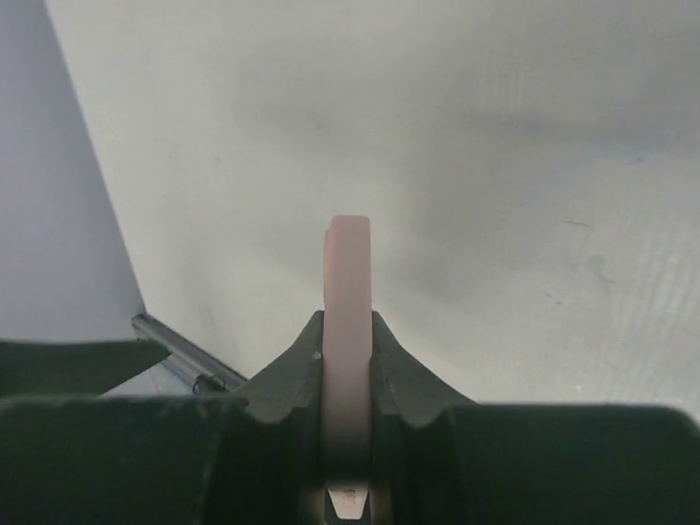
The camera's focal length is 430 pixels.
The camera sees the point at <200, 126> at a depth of 38 centimeters.
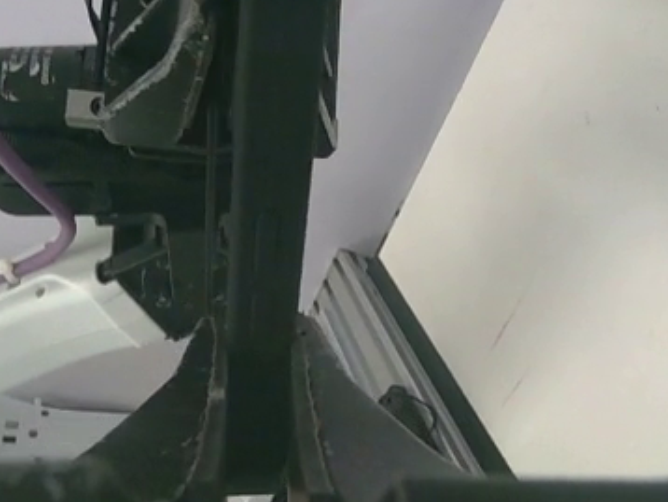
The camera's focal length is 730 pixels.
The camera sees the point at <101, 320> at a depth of 33 centimeters.
